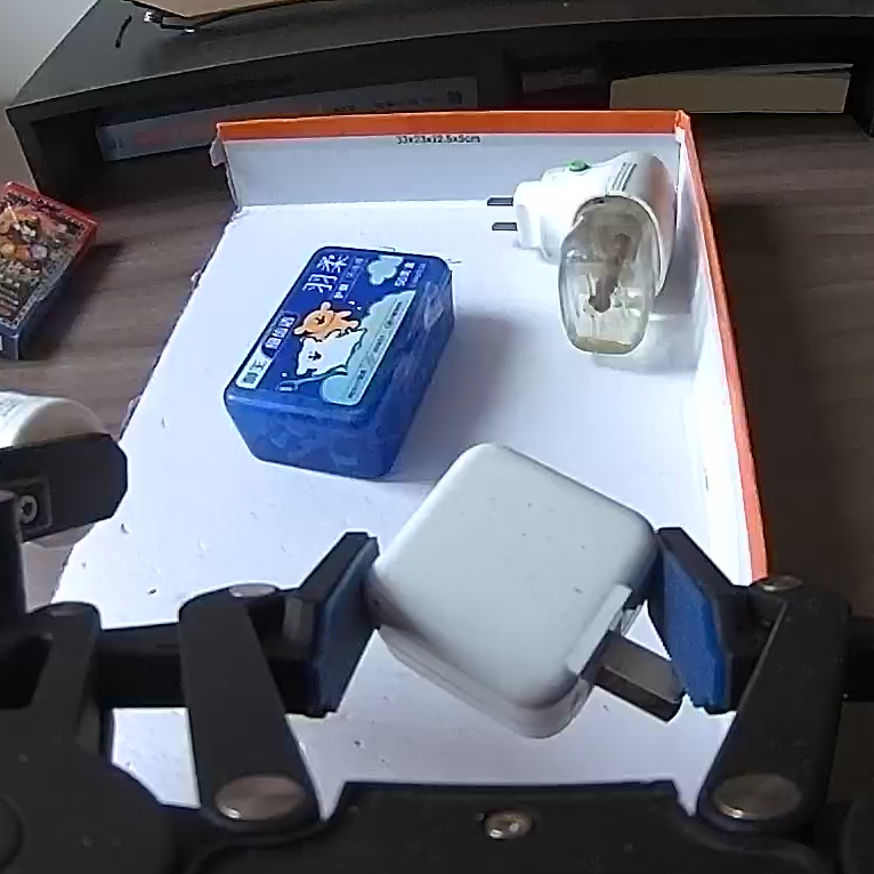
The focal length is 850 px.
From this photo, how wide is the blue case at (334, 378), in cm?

6.3 centimeters

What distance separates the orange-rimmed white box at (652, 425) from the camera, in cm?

30.4 centimeters

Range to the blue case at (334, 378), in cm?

28.4 centimeters

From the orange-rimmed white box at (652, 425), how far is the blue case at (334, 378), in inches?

4.5 inches

